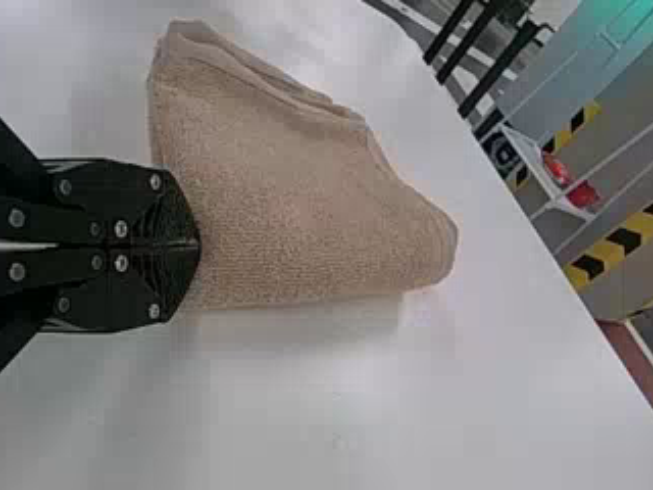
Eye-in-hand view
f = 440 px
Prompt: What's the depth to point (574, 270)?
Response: approx. 203.5 cm

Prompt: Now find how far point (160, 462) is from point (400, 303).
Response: approx. 18.0 cm

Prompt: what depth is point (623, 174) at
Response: approx. 189.5 cm

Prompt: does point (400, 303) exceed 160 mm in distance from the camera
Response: yes

